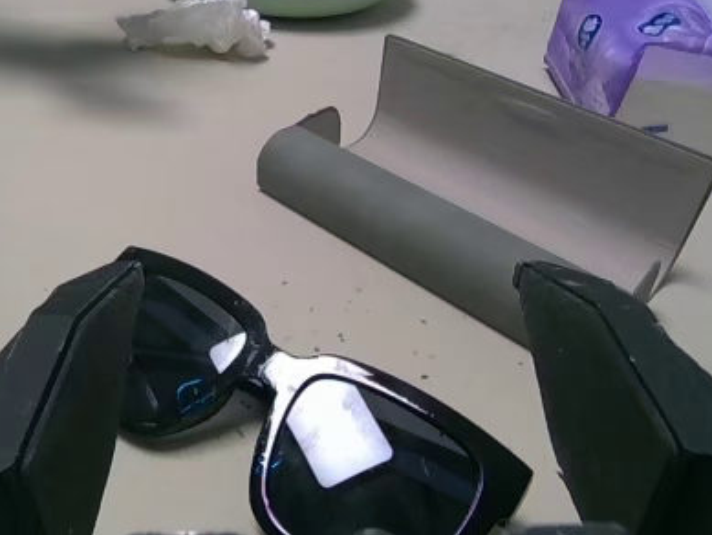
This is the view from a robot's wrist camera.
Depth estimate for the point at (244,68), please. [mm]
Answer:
407mm
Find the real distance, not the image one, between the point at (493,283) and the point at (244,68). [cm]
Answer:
21.9cm
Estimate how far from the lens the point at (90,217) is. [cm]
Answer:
27.0cm
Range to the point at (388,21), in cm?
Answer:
51.0cm
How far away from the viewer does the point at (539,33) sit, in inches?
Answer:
21.1in
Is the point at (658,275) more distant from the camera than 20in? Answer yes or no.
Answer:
no
